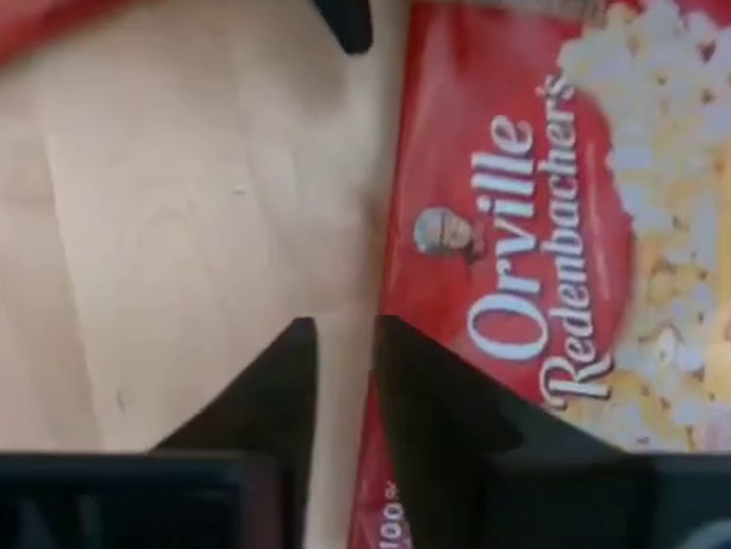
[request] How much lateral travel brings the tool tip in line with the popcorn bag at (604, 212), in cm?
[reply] right by 6
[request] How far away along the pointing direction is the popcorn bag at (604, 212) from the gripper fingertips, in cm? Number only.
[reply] 3
